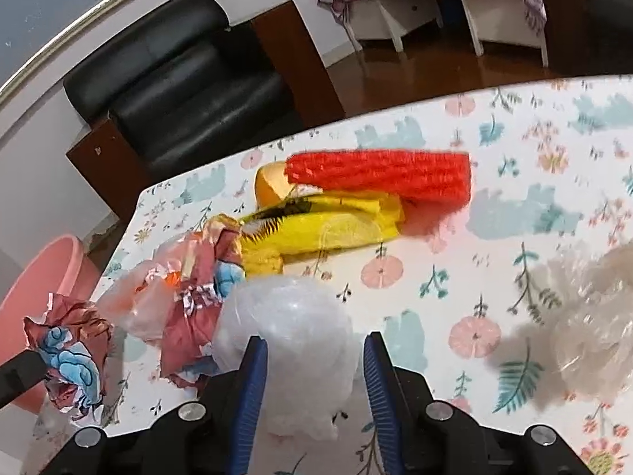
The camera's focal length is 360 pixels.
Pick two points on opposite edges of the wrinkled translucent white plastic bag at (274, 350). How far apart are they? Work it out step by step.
True span ≈ 5.7 cm
Edge pixels: (214, 333), (354, 374)
Apparent span = √((354 - 214)² + (374 - 333)²) = 146 px
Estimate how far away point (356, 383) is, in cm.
14.7
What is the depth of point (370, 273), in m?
0.185
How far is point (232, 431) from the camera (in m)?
0.075
